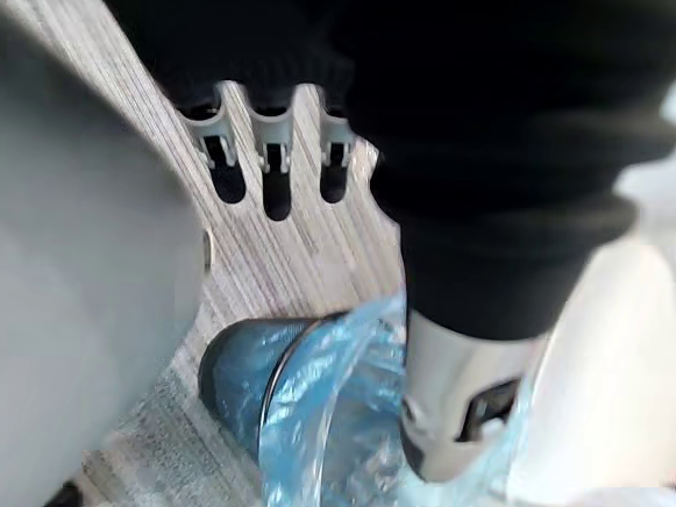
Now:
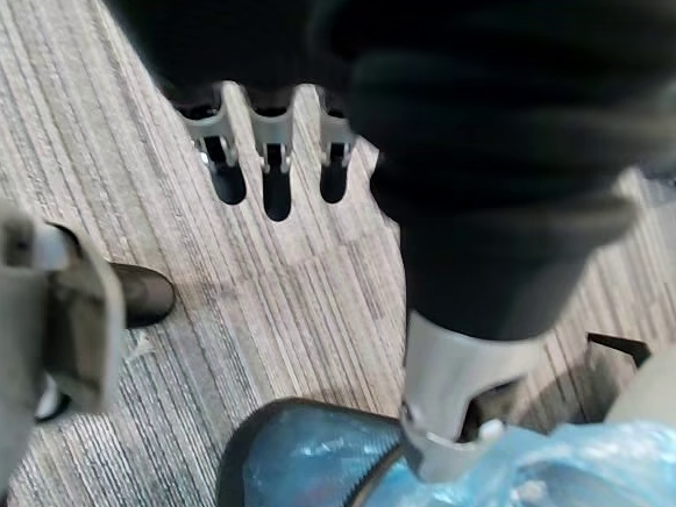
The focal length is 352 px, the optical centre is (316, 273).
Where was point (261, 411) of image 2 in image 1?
[225, 330]
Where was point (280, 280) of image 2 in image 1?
[231, 230]
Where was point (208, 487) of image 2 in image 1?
[192, 387]
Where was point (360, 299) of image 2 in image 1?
[297, 240]
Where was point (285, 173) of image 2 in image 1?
on the gripper
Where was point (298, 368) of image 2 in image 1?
[252, 297]
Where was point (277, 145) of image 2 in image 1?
on the gripper
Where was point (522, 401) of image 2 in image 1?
hidden
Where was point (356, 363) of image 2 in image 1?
[298, 290]
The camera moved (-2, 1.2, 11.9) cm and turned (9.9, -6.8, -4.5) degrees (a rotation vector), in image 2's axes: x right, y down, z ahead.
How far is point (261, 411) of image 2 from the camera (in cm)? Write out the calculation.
Same point in image 1: (225, 330)
Lens distortion: small
Without the rotation = (225, 330) rotated by (-9.9, 6.8, 4.5) degrees = (259, 387)
Disparity in y = 387 - 411 = -24 px
Pixels from centre = 387 - 273 = 114 px
Depth = (focal length * move down - pixels from centre * move ahead) / disparity = (352 * 1.2 - 114 * 11.9) / (-24) = (422.4 - 1356.6) / (-24) = -934.2 / (-24) = 38.9 cm
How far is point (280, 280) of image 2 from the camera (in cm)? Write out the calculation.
Same point in image 1: (231, 230)
Lens distortion: small
Without the rotation = (231, 230) rotated by (-9.9, 6.8, 4.5) degrees = (276, 287)
Disparity in y = 287 - 280 = 7 px, too small to triangulate
Depth by eye ~ 43.8 cm
